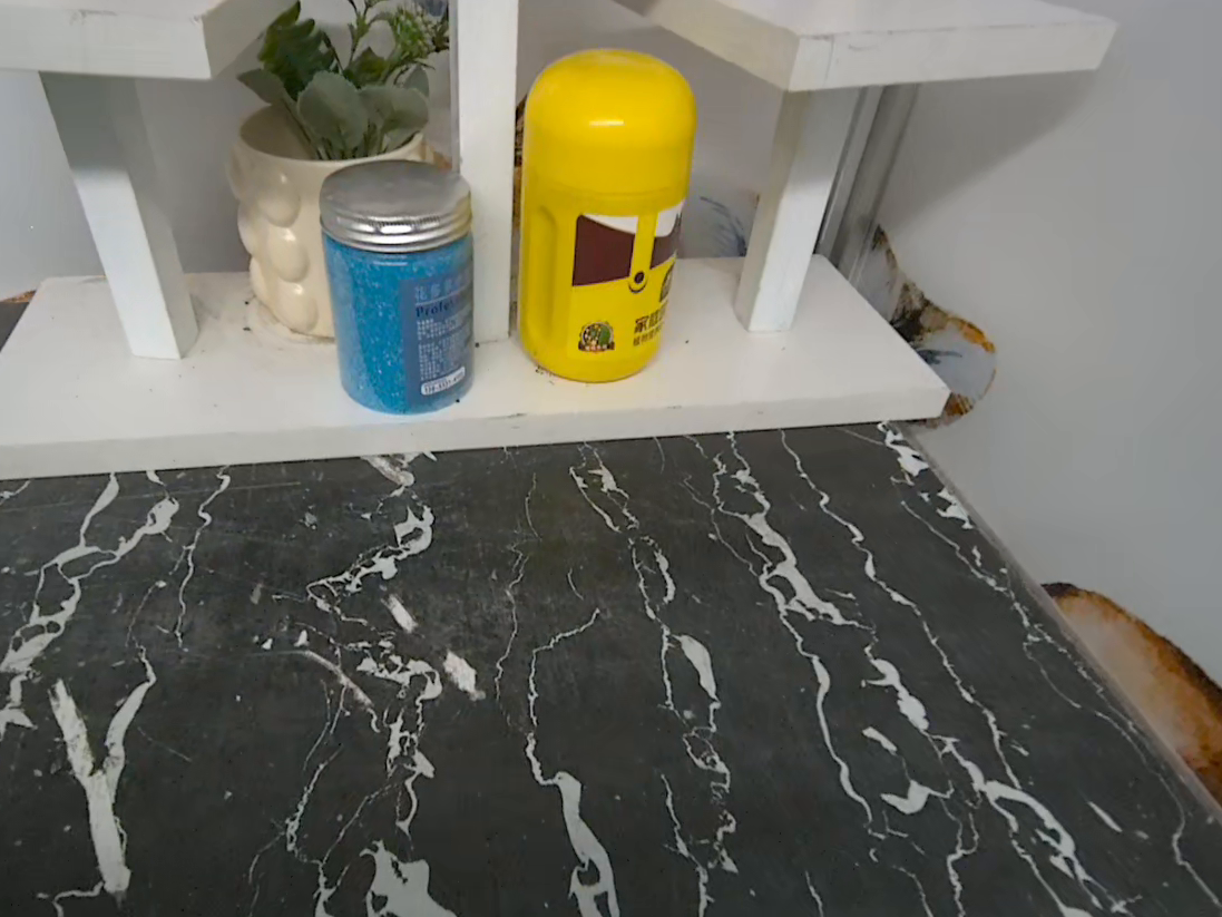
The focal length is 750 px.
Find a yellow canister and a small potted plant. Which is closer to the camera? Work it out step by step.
Yellow canister: at (611, 104), depth ≈ 29.5 cm
Small potted plant: at (343, 113), depth ≈ 33.0 cm
Comparison: 29.5 < 33.0
Answer: yellow canister
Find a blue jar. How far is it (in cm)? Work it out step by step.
Position in the image: (396, 211)
Edges: (330, 287), (471, 286)
Span in the image = √((471 − 330)² + (287 − 286)²) = 141 px
Real span ≈ 5.8 cm
Distance from the camera = focal length × real span / span in the image = 750 × 5.8 / 141 = 30.9 cm
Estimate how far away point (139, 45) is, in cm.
22.9
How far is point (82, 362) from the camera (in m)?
0.363
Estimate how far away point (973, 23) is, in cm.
28.1
